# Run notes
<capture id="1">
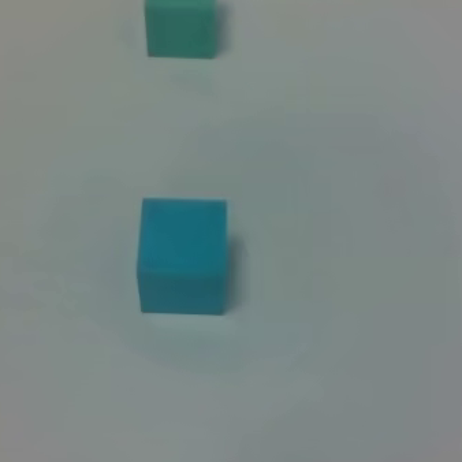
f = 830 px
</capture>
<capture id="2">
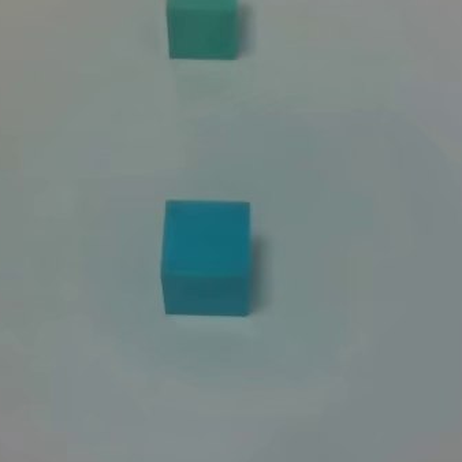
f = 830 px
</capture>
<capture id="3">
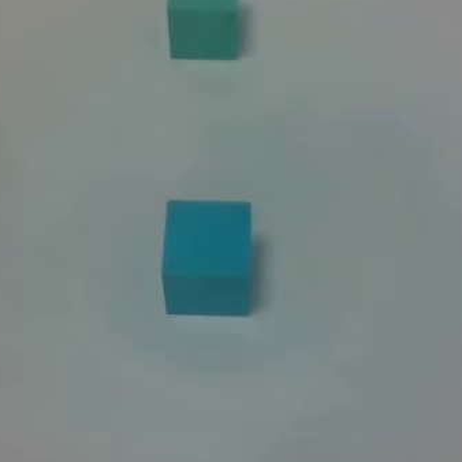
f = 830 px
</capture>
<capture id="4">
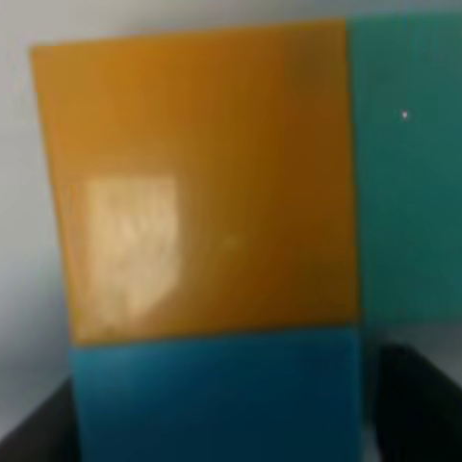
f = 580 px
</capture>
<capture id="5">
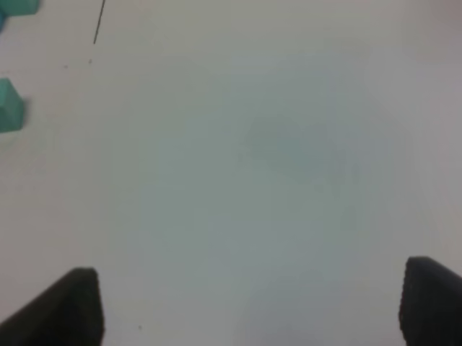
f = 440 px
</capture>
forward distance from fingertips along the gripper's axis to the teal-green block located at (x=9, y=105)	36.0 centimeters.
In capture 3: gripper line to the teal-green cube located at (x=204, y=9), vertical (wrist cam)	Up 1.0 centimeters.
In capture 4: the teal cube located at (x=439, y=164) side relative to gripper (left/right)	Right.
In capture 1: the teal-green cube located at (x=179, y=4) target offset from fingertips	Left 0.3 centimeters, then up 1.2 centimeters, then forward 38.9 centimeters.
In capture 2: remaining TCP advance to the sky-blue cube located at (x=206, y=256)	24.4 centimeters.
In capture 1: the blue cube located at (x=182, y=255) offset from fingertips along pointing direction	24.3 centimeters.
